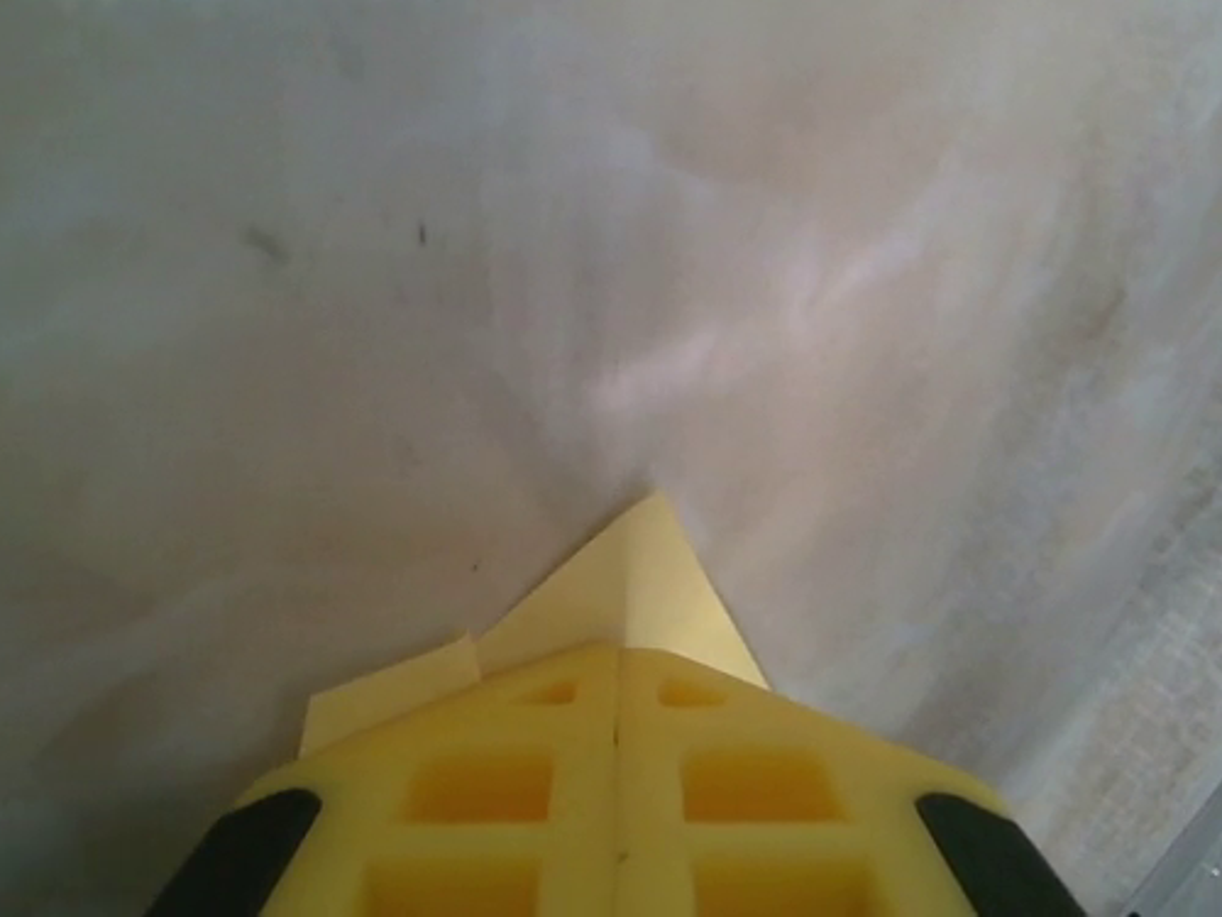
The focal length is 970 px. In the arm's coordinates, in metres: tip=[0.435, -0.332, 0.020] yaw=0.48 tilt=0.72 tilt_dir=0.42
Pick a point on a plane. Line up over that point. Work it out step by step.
Plane: pixel (646, 588)
Spot straight below the gripper: (609, 681)
Offset right in the picture ≈ 0.003 m
Offset up in the picture ≈ 0.011 m
Picture right, in the arm's axes = (cos(yaw), sin(yaw)) = (cos(0.48), sin(0.48)) = (0.887, 0.462)
Picture up, in the arm's axes = (-sin(yaw), cos(yaw)) = (-0.462, 0.887)
Move = offset right × picture right + offset up × picture up = 0.003 × (0.887, 0.462) + 0.011 × (-0.462, 0.887) = (-0.002, 0.011) m
Target = tip + move = (0.435, -0.332) + (-0.002, 0.011) = (0.433, -0.321) m
Distance to move = √((-0.002)² + 0.011²) = 0.011 m
Already lined up (within 0.02 m)? 0.011 < 0.02, so yes
